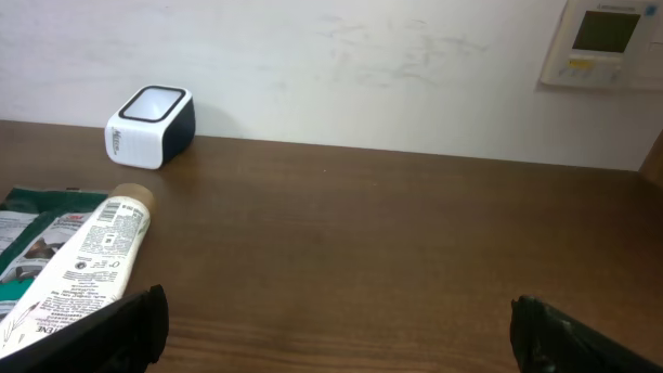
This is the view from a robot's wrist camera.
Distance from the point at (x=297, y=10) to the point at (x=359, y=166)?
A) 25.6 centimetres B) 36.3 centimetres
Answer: A)
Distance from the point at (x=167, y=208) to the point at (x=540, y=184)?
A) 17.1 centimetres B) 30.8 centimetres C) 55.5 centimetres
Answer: C)
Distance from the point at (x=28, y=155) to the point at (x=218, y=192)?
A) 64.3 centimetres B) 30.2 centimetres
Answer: B)
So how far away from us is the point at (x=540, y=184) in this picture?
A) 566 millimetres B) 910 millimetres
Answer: A)
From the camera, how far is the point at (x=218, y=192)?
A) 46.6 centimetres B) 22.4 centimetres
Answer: A)
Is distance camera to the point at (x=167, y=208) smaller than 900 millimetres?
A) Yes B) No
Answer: A)
